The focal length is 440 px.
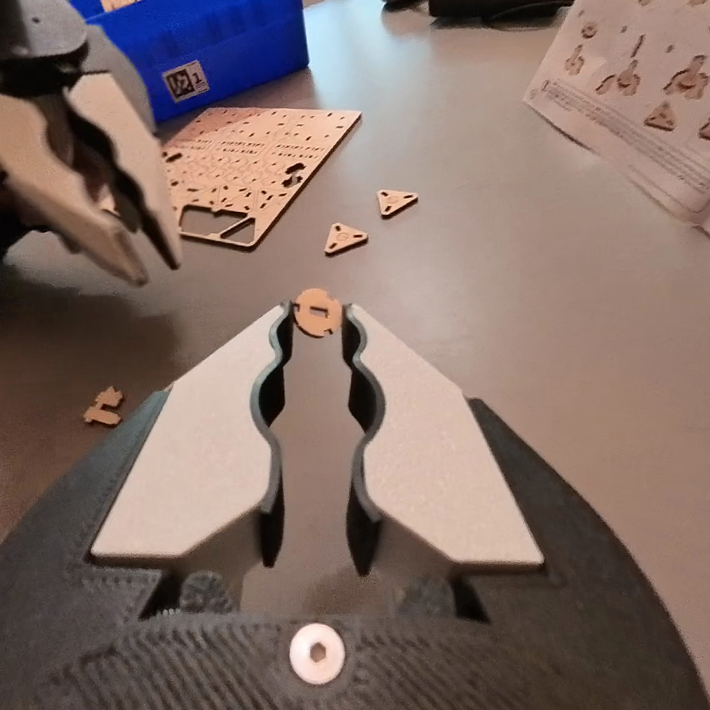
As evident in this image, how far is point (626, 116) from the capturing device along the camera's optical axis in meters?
0.29

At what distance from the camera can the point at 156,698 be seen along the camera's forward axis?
0.148 feet

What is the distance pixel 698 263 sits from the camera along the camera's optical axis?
0.784 ft

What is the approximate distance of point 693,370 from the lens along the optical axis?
0.20m

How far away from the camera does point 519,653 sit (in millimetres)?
52

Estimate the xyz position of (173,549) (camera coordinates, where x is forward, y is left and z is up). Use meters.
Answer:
(0.063, 0.027, -0.028)

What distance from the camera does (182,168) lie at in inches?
15.02

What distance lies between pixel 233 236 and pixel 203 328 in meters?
0.09

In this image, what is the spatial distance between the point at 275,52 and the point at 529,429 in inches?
18.09

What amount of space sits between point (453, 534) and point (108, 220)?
180mm

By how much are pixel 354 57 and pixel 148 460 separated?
0.52 meters

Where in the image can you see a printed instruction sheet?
(706, 19)

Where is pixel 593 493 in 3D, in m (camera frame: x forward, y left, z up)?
(0.180, -0.090, -0.053)

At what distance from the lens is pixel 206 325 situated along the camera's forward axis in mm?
266

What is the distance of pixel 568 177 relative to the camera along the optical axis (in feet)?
0.97
